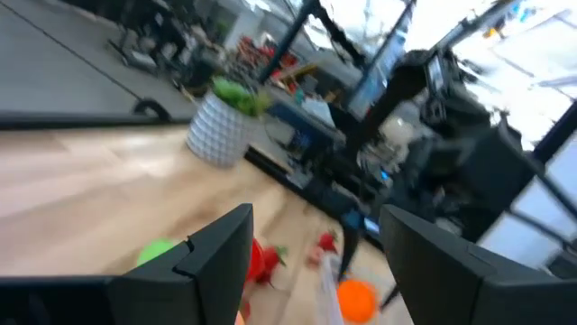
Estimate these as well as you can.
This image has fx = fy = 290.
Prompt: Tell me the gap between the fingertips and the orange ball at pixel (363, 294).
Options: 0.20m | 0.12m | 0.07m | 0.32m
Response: 0.32m

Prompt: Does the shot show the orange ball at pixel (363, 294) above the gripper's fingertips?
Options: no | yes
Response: no

